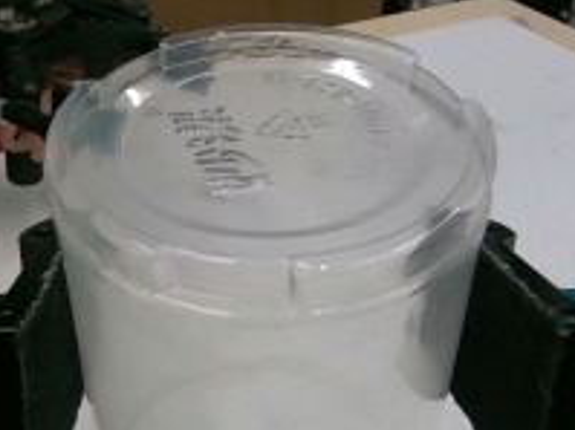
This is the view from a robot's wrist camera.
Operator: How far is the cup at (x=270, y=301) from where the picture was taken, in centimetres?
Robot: 6.8
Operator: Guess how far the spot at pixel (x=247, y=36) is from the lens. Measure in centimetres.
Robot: 10.5
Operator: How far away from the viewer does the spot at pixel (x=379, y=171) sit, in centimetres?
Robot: 7.9
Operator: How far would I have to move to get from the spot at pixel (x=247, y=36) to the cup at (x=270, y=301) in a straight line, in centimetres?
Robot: 5.4
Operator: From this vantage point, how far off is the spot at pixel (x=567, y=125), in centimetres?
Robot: 47.0
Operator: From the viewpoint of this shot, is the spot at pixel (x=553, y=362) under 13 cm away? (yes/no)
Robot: yes
